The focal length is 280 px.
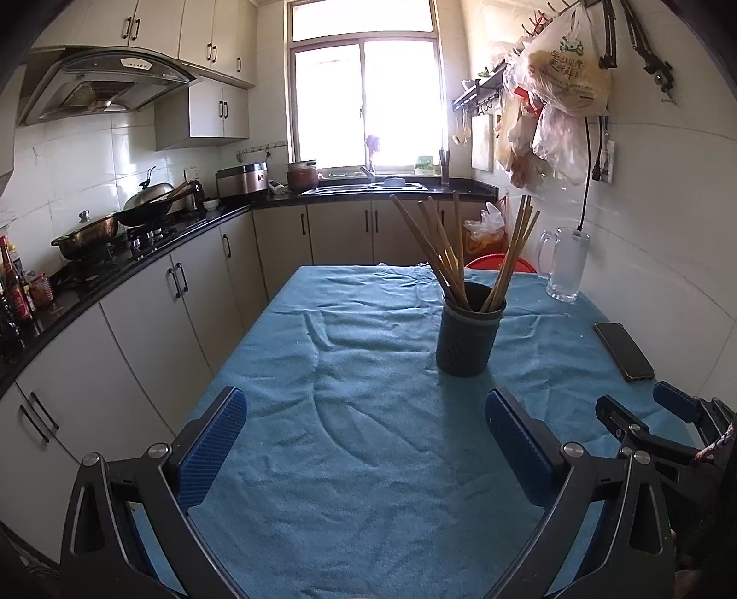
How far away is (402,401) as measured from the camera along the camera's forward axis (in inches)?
12.67

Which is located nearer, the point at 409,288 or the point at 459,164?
the point at 409,288

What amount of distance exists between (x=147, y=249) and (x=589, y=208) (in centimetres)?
151.3

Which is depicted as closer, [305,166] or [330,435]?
[330,435]

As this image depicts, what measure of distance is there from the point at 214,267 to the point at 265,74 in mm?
1608

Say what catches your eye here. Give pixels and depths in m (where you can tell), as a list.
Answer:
- black counter [139, 259]: 0.757 m
- bright window [369, 101]
- wooden chopsticks [453, 250]
- wok [148, 209]: 0.936 m
- blue tablecloth [360, 414]: 0.306 m
- dark perforated utensil holder [469, 338]: 0.320 m

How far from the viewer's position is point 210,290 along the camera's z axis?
120.2cm

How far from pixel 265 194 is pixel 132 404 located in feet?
4.719

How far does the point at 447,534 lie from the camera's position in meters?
0.176

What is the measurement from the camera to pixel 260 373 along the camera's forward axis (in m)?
0.364

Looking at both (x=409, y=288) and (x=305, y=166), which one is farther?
(x=305, y=166)

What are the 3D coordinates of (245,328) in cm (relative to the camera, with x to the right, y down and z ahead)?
(-71.3, 12.7, 155.9)

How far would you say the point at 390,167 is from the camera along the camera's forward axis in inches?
76.45

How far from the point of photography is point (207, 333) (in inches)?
46.24

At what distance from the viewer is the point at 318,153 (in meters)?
1.944

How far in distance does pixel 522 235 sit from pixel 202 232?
4.132ft

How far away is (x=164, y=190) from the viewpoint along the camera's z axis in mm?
982

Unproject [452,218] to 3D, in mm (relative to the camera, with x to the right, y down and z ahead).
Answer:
(475, -494, 1474)
